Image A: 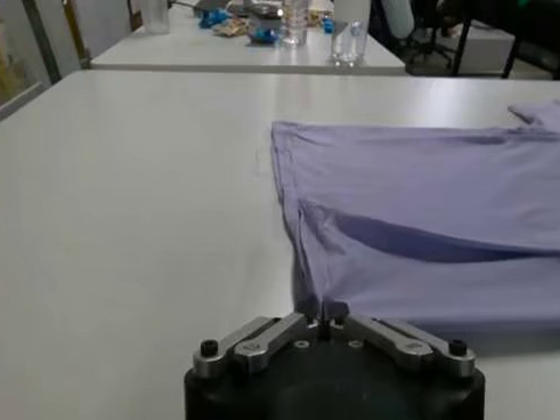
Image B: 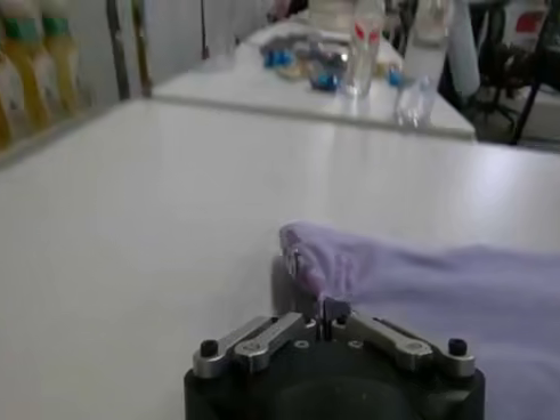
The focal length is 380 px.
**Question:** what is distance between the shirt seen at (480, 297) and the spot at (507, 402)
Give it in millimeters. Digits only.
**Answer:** 71

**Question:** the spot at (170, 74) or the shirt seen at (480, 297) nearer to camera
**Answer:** shirt seen at (480, 297)

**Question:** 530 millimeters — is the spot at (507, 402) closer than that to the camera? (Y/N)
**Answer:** Y

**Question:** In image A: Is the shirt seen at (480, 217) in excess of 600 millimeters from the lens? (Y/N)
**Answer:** N

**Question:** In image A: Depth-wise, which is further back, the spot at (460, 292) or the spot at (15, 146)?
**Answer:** spot at (15, 146)

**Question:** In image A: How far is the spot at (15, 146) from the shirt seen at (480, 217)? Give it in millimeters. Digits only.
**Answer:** 476

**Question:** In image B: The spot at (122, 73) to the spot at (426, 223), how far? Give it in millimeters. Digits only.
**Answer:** 1884

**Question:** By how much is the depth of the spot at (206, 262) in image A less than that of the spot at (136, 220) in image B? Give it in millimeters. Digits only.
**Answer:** 64

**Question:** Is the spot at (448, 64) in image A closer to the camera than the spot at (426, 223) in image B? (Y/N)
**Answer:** N

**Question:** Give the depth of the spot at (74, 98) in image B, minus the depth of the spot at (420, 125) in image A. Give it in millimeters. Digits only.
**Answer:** 218

